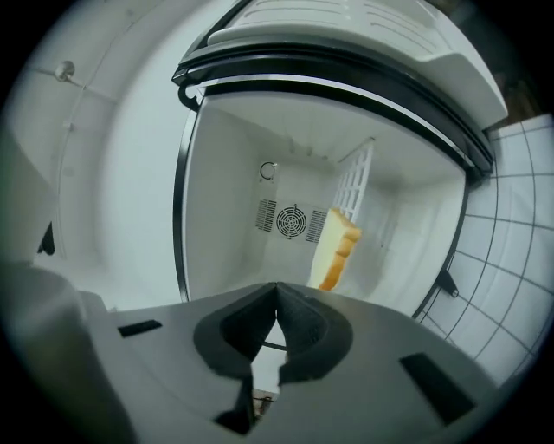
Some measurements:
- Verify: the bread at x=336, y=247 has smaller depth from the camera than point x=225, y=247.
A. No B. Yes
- B
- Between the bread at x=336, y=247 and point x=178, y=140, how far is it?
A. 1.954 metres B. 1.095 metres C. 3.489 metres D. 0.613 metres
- D
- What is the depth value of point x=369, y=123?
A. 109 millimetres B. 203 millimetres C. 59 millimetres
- A
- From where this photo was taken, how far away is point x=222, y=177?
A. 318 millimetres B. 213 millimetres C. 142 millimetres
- B
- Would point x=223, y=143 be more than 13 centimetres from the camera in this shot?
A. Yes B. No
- A
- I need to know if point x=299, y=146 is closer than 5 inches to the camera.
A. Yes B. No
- B
